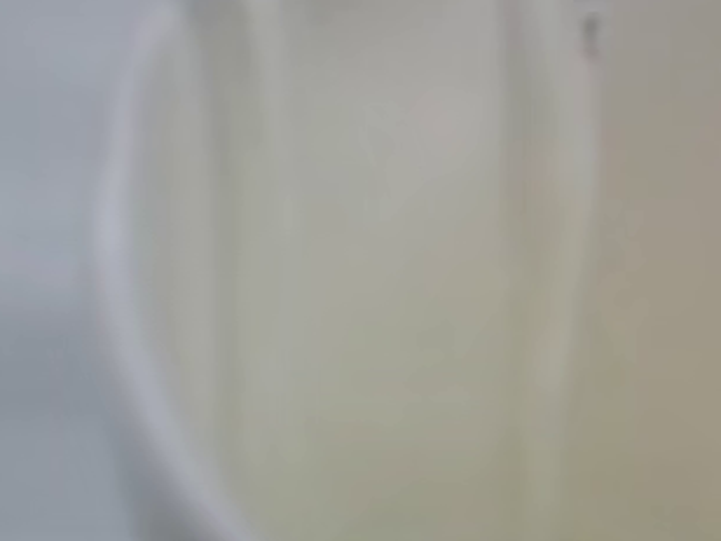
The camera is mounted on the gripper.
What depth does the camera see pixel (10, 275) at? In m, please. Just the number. 0.282
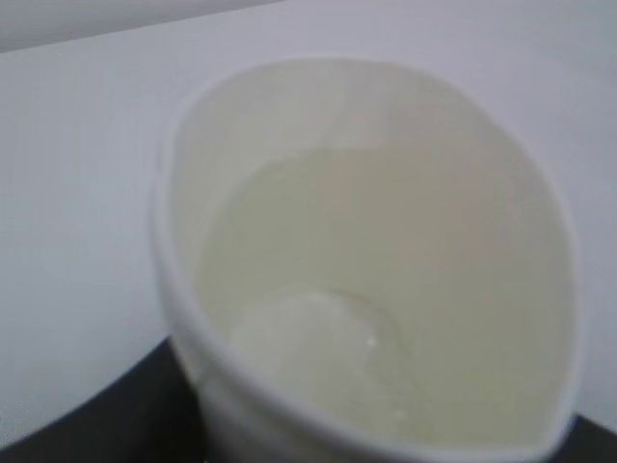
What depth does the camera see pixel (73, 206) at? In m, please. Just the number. 0.187
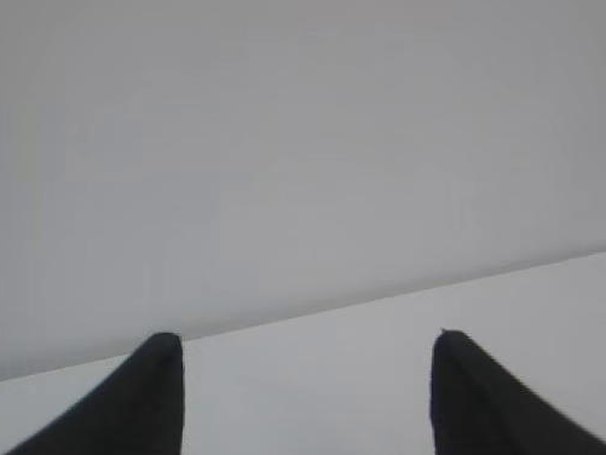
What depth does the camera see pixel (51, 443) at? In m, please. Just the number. 0.078
